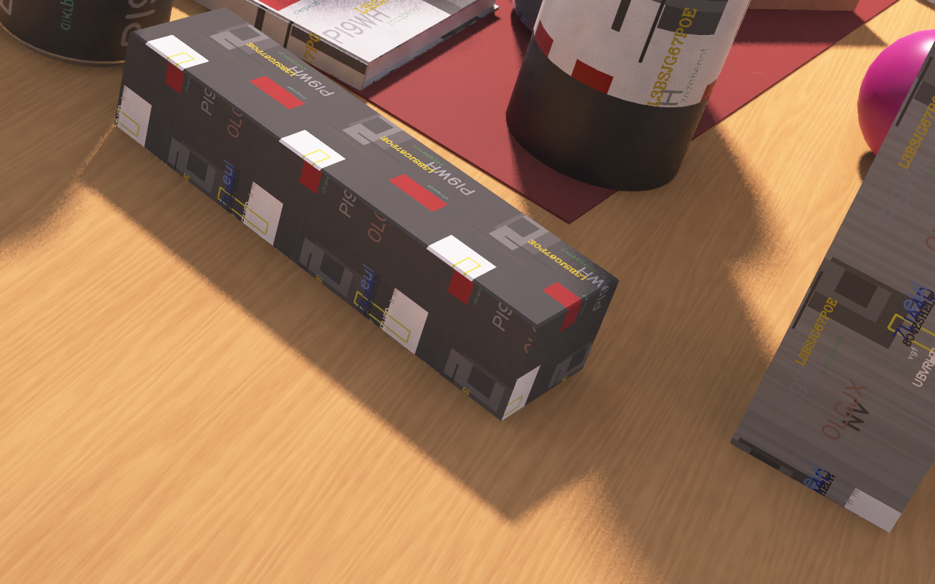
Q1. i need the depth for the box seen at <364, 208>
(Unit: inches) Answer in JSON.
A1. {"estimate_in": 19.4}

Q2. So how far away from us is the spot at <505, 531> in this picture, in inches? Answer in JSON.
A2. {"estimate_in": 17.6}

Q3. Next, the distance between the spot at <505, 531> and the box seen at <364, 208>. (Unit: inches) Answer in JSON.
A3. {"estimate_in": 4.5}

